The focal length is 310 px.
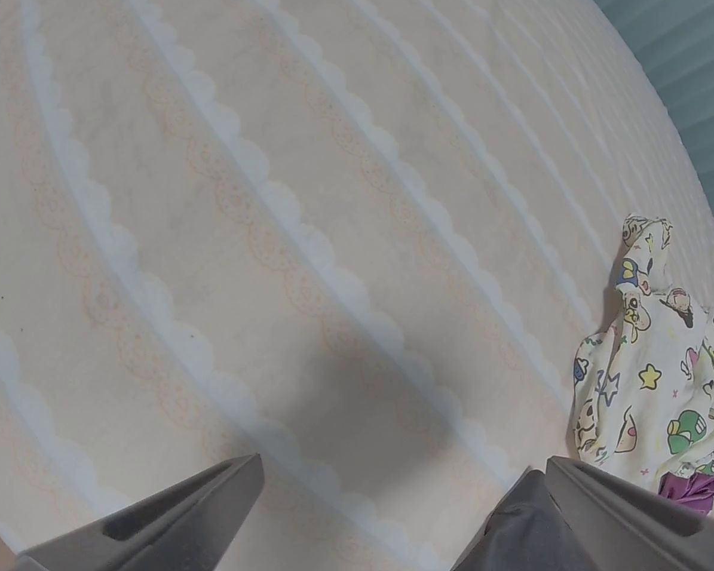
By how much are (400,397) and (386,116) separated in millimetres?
174

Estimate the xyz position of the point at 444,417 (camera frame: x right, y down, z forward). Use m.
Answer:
(0.050, 0.076, 0.164)

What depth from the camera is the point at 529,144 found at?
24.0 centimetres

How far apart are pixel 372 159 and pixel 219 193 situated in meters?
0.088

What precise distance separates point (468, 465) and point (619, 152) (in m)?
0.456

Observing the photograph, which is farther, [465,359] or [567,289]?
[567,289]

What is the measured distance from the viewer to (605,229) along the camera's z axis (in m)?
0.265

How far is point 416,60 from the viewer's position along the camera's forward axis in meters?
0.212

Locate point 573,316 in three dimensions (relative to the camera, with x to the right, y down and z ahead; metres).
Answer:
(0.181, 0.024, 0.220)

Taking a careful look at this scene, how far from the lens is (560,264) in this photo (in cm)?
22.5

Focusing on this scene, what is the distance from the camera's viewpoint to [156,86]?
5.71 inches

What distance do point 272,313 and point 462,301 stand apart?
0.111 m

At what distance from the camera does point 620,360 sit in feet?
0.611

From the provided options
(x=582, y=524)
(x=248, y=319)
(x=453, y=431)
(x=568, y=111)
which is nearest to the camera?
(x=582, y=524)

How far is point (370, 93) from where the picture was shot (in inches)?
7.48

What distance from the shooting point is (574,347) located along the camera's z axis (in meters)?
0.214

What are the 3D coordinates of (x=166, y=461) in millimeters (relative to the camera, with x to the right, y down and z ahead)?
(-88, 75, 116)

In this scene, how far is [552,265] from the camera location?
0.724 ft

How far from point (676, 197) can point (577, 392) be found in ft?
1.897

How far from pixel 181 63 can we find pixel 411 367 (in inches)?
8.74

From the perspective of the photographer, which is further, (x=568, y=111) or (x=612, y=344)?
(x=568, y=111)

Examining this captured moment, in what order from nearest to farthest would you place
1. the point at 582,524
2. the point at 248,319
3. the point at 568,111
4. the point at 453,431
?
the point at 582,524 < the point at 248,319 < the point at 453,431 < the point at 568,111

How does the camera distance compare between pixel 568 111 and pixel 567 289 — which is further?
pixel 568 111
